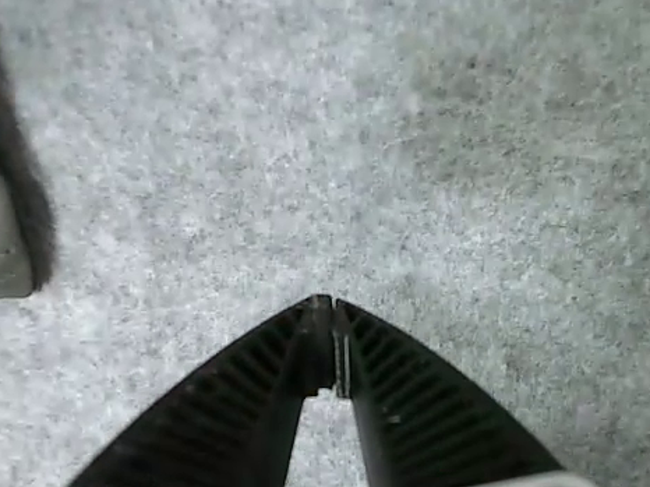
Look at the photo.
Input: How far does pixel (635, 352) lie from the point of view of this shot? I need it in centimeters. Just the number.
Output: 17.3
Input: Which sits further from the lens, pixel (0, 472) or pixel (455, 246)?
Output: pixel (0, 472)
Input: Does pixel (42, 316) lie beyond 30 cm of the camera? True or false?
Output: False
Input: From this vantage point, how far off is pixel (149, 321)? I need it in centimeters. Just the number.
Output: 17.5
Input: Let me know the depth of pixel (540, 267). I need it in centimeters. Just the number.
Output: 16.3
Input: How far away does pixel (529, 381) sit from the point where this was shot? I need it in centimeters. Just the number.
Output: 17.8
